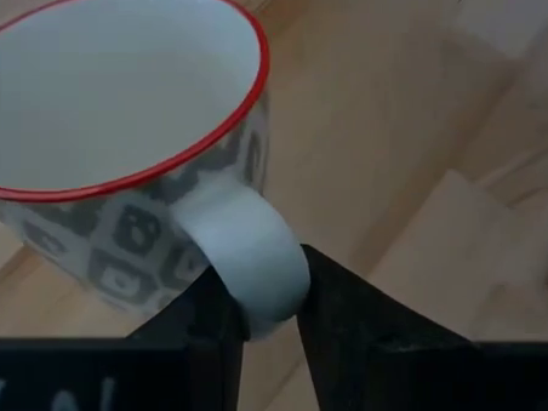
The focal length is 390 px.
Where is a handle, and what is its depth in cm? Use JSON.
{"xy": [229, 221], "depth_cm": 8.3}
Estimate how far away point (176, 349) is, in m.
0.035
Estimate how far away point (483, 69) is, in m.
0.220
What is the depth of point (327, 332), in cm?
7.6
